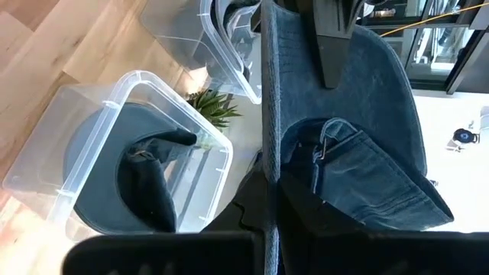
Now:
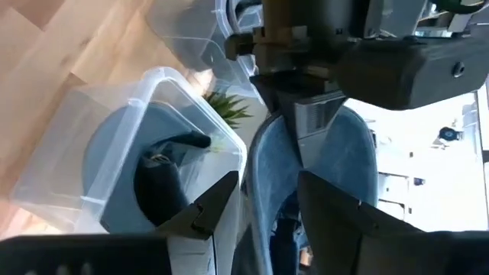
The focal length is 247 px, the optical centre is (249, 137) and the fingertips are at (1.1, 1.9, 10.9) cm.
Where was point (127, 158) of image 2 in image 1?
[101, 155]
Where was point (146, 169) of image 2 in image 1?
[130, 165]
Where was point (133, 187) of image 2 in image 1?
[116, 181]
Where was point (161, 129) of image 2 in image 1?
[145, 127]
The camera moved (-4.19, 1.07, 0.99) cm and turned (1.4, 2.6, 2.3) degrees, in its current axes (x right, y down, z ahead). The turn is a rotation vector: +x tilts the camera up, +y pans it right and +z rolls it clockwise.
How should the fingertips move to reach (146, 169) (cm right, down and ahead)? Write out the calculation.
Match in image 1: (130, 165)
Lens distortion: small
Corrected for the turn = (130, 165) rotated by (-1.4, -2.6, -2.3) degrees = (117, 177)
Shift in x = 117 − 146 = -29 px
Pixels from centre = 117 − 249 = -132 px
Depth = (focal length × move right − pixels from centre × move ahead) / shift = (247 × (-4.19) − (-132) × 0.99) / (-29) = (-1034.93 − (-130.68)) / (-29) = -904.25 / (-29) = 31.2 cm
Right of the camera = (x − centre x) × depth / focal length = (146 − 249) × 31.2 / 247 = -13.0 cm
Down from the camera = (y − centre y) × depth / focal length = (169 − 137) × 31.2 / 247 = 4.0 cm
From the fingertips = (right, down, depth) − fingertips = (-13.0, 4.0, 31.2) − (1.1, 1.9, 10.9) = (-14.1, 2.1, 20.3) cm
Between the fingers? no
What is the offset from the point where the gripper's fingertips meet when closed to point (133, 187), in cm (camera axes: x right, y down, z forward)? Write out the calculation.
Match in image 1: (116, 181)
Lens distortion: small
Corrected for the turn = (116, 181) rotated by (-1.4, -2.6, -2.3) degrees = (103, 194)
Shift in x = 103 − 133 = -30 px
Pixels from centre = 103 − 249 = -146 px
Depth = (focal length × move right − pixels from centre × move ahead) / shift = (247 × (-4.19) − (-146) × 0.99) / (-30) = (-1034.93 − (-144.54)) / (-30) = -890.39 / (-30) = 29.7 cm
Right of the camera = (x − centre x) × depth / focal length = (133 − 249) × 29.7 / 247 = -13.9 cm
Down from the camera = (y − centre y) × depth / focal length = (187 − 137) × 29.7 / 247 = 6.0 cm
From the fingertips = (right, down, depth) − fingertips = (-13.9, 6.0, 29.7) − (1.1, 1.9, 10.9) = (-15.0, 4.1, 18.8) cm
Between the fingers? no
